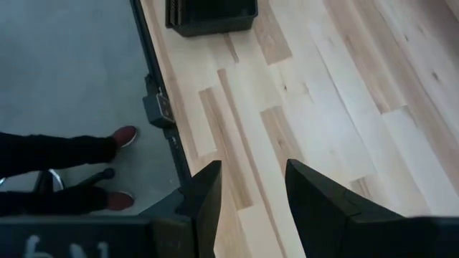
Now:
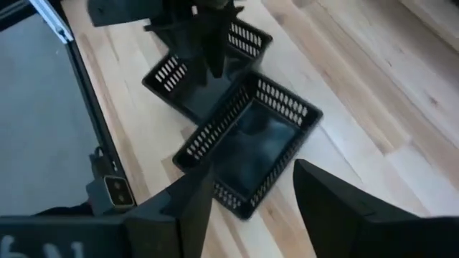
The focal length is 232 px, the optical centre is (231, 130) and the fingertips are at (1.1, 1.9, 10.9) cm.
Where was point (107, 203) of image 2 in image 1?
[157, 113]
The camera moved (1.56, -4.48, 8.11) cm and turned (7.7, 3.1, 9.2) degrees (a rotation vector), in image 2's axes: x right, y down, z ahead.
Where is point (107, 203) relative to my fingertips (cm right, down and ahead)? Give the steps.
In image 1: (157, 113)
Lens distortion: small
Corrected for the turn = (157, 113) rotated by (-7.7, -3.1, -9.2) degrees = (143, 157)
Parallax in y = 157 - 203 = -46 px
Pixels from centre = 157 - 130 = 27 px
Depth = (focal length * move down - pixels from centre * move ahead) / parallax = (232 * (-4.48) - 27 * 8.11) / (-46) = (-1039.36 - 218.97) / (-46) = -1258.33 / (-46) = 27.4 cm
Right of the camera ~ -14.8 cm
Down from the camera ~ 8.8 cm
From the fingertips = (right, down, depth) - fingertips = (-14.8, 8.8, 27.4) - (1.1, 1.9, 10.9) = (-15.9, 6.9, 16.5) cm
Between the fingers? no
